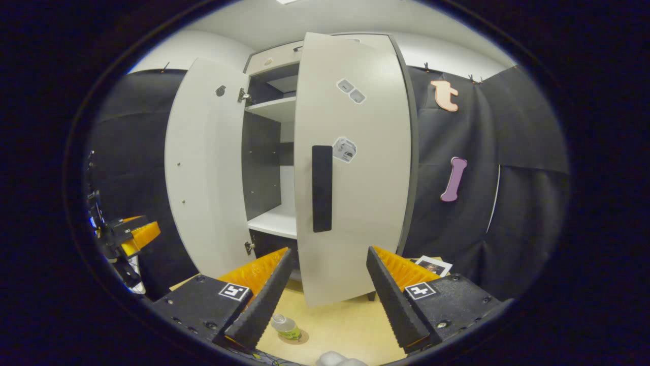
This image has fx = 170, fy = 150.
Estimate how far from the lens pixel (455, 231) is.
[A] 148.7 centimetres
[B] 37.2 centimetres
[C] 297.4 centimetres
[D] 74.3 centimetres
D
How far into the scene is pixel (430, 88), counting from the camera?
[A] 14.5 centimetres
[B] 6.8 centimetres
[C] 66.4 centimetres
[D] 31.0 centimetres
C
how far is pixel (205, 132) from pixel (430, 88) in real life
[A] 249.4 centimetres
[B] 116.0 centimetres
B
Estimate the camera's range to pixel (205, 132).
[A] 18.1 centimetres
[B] 32.1 centimetres
B
From this vantage point, how far off is pixel (274, 199)?
[A] 14.8 centimetres
[B] 6.8 centimetres
[C] 32.5 centimetres
[D] 71.3 centimetres
D
How far would I have to move to get from pixel (424, 107) to pixel (418, 203) in a straight line?
[A] 39.6 centimetres
[B] 64.0 centimetres
[C] 24.5 centimetres
[D] 15.2 centimetres
B
